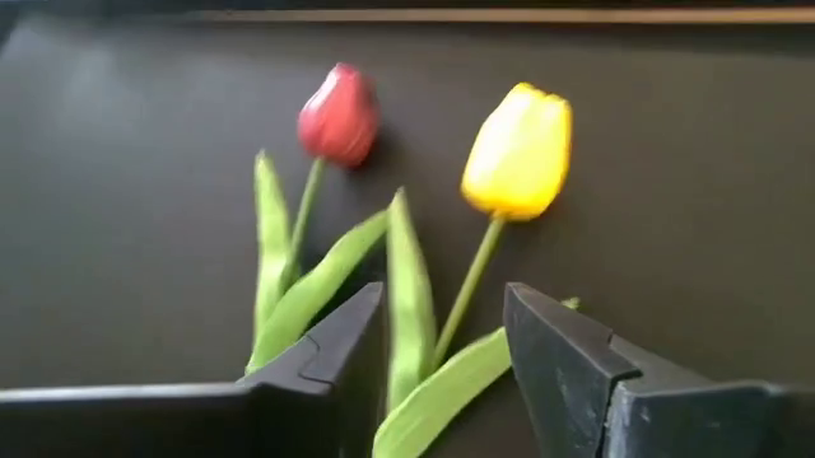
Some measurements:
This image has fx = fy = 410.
- Would a hand coming straight in from the left edge of the frame pass the maroon tulip at (339, 115)'s horizontal position before reaching the yellow tulip at (517, 150)'s?
= yes
- If horizontal pixel positions are counted from the image's left edge, is the maroon tulip at (339, 115)'s value larger or smaller than the gripper's?
= smaller
